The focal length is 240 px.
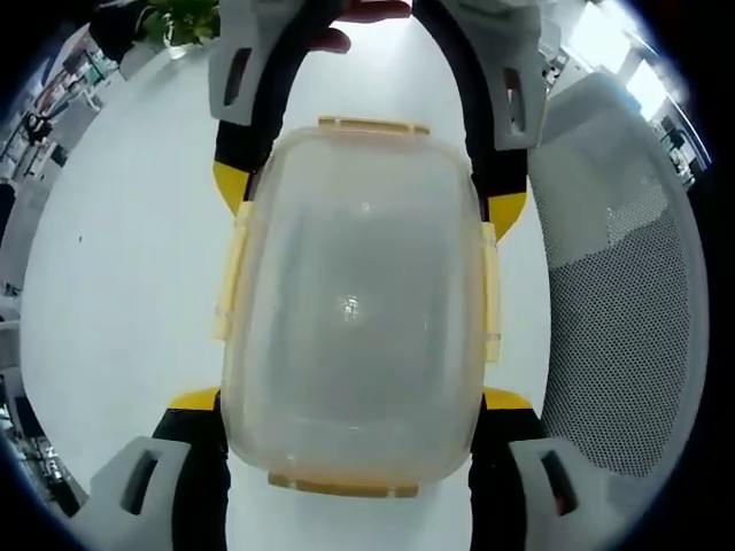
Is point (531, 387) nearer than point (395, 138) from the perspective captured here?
No

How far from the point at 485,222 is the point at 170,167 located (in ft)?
1.040

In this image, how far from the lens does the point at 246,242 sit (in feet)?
0.327

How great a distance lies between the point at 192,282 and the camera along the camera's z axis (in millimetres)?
166

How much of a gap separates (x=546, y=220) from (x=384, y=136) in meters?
0.218

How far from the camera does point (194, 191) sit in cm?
18.8

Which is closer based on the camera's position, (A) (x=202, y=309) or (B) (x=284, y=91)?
(B) (x=284, y=91)

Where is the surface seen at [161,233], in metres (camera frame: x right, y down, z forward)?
(-0.196, -0.044, 0.177)

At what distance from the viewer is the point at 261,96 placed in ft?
0.231

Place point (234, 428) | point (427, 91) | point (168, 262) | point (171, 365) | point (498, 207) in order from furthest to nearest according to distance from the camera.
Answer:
point (427, 91), point (168, 262), point (171, 365), point (498, 207), point (234, 428)

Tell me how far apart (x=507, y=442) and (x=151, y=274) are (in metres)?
0.276

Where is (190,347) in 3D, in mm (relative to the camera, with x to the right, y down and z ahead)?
(-135, 55, 153)

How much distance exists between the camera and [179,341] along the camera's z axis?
0.153 m

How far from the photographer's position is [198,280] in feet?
0.546

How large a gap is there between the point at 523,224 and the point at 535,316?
85 millimetres

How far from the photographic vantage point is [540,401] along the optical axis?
0.477 ft

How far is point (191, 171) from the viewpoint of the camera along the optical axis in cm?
19.5
